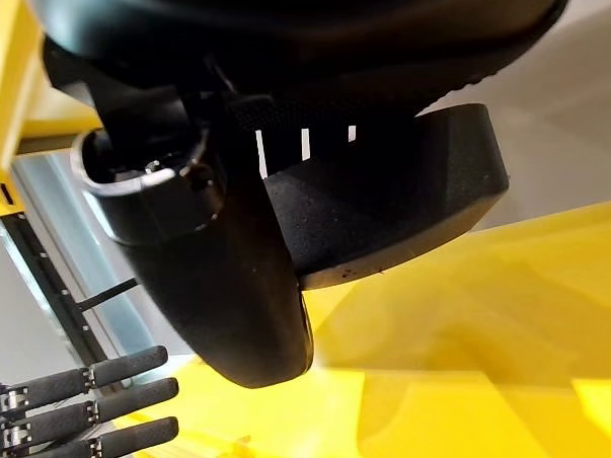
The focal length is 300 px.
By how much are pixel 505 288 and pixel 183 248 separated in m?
0.234

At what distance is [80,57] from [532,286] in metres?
0.259

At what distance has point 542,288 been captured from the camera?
206mm

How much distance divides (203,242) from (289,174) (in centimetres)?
4.1

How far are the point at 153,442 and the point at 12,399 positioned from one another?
0.092 m

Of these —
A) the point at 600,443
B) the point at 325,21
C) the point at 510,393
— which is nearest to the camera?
the point at 325,21

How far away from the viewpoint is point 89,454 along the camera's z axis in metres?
0.181

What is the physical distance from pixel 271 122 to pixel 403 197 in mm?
39

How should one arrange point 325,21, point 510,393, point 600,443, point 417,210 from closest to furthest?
point 325,21 → point 417,210 → point 600,443 → point 510,393

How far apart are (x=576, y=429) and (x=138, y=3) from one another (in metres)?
0.210

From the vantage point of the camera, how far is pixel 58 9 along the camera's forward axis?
4.4cm

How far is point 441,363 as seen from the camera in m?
0.200

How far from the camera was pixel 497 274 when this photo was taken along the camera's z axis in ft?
0.739

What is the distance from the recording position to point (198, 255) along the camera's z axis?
0.062 m

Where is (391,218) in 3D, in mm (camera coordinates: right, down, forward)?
(23, -3, 82)

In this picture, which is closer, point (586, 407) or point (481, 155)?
point (481, 155)

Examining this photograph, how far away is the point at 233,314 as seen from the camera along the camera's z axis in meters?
0.072

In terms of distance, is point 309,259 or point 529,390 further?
point 529,390

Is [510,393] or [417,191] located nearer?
[417,191]

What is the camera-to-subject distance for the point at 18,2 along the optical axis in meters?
0.161

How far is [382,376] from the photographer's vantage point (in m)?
0.213

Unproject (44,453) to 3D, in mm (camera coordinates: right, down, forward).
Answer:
(-160, 137, 174)

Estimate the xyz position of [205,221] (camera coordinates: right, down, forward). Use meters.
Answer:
(-0.020, -0.002, 0.060)
